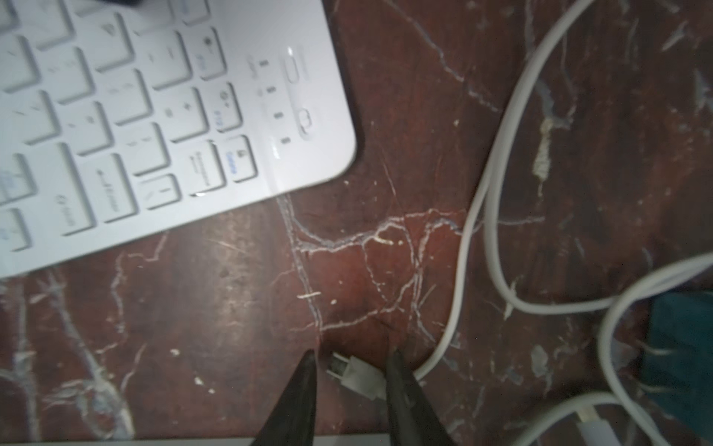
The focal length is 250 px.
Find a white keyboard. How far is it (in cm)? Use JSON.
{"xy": [115, 116], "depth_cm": 8.7}
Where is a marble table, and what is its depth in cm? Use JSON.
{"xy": [193, 328], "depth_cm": 10.1}
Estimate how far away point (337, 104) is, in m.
0.084
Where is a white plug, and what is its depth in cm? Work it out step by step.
Location: (357, 376)
Opposite edges: (351, 390), (365, 361)
Span in the image = √((365 − 351)² + (390 − 361)²) = 32 px
Real span ≈ 1.2 cm
Depth = focal length × real span ÷ span in the image = 250 × 1.2 ÷ 32 = 9.4 cm
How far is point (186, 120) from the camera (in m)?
0.087
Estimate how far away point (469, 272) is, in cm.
9.7
